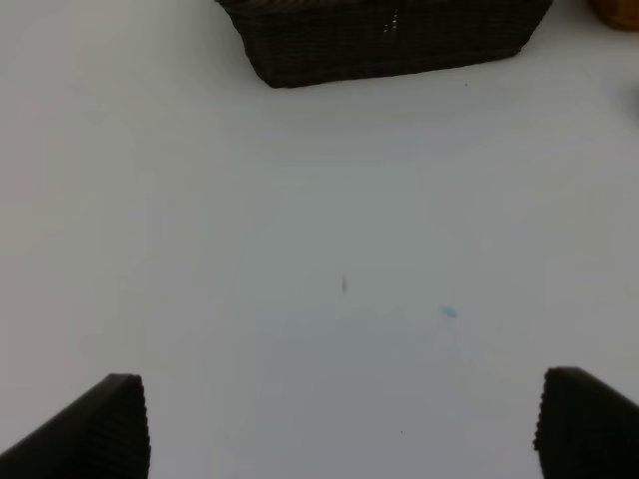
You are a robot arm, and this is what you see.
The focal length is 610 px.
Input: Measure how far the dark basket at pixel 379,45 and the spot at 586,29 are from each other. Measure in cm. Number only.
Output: 22.4
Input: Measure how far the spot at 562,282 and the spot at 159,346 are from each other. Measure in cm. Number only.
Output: 27.2
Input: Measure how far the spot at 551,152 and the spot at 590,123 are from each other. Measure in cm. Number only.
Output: 5.1
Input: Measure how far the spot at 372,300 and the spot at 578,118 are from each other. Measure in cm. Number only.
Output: 25.3
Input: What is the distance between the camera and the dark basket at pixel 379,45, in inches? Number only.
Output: 19.8
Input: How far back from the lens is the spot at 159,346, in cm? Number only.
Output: 38.8
